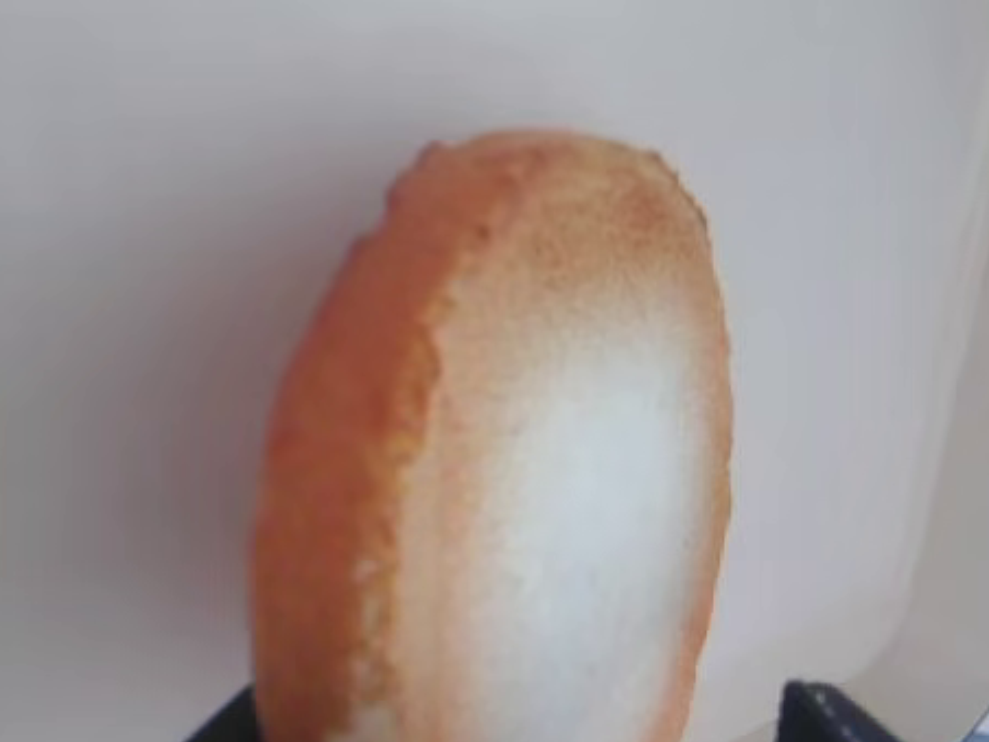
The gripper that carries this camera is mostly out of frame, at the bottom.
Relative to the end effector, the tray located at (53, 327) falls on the left.
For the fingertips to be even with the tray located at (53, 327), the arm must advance 1.2 cm.
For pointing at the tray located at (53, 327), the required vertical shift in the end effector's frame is up.
